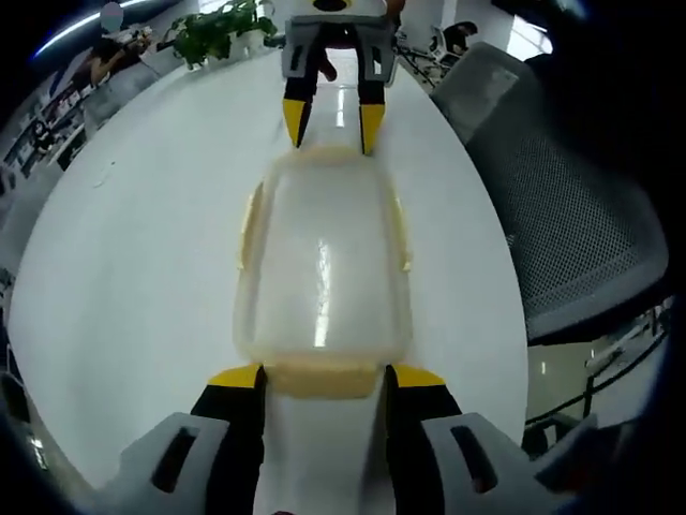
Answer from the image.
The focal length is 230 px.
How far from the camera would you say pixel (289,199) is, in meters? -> 0.180 m
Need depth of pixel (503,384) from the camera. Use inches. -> 4.4 in
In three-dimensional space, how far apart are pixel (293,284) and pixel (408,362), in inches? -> 3.5 in
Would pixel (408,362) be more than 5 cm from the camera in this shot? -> Yes
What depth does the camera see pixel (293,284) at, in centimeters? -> 14.6 cm
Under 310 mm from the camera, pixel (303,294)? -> Yes
